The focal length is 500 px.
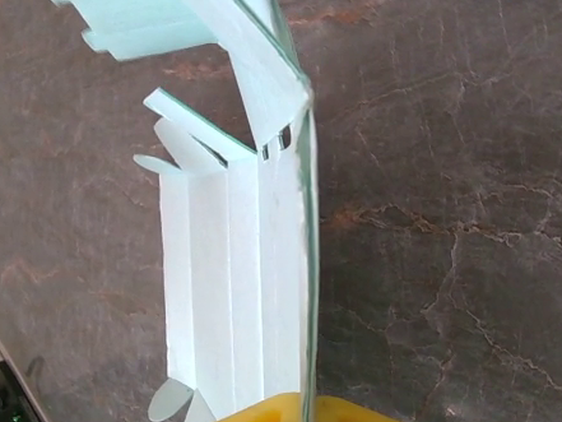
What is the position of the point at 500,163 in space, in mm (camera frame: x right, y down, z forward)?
(88, -19, 194)

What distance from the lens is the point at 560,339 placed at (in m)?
0.178

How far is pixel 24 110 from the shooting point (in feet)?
1.796

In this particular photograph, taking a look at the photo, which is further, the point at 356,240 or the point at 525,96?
the point at 356,240

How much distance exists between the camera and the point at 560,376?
0.178 m

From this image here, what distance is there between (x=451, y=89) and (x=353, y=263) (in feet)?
0.306

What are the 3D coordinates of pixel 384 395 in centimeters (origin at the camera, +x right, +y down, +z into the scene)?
(5.0, 9.0, 23.4)

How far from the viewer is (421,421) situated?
22.0 cm

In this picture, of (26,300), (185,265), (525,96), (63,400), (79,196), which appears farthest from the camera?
(26,300)

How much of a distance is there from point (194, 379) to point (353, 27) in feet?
0.785

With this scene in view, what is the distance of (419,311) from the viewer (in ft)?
0.722

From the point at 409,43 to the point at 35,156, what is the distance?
439 millimetres

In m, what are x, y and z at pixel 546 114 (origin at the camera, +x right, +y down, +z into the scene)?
(0.099, -0.036, 0.181)

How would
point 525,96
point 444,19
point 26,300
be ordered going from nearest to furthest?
point 525,96 → point 444,19 → point 26,300

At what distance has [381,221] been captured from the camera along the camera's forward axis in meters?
0.234

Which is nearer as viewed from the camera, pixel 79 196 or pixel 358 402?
pixel 358 402

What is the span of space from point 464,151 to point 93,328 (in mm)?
369

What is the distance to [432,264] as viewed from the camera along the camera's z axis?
216mm

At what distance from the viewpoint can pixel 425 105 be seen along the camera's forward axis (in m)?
0.217

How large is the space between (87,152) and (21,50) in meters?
0.189

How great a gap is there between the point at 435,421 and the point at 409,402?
0.014m

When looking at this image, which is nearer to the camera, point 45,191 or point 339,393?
point 339,393

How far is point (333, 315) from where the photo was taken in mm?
256
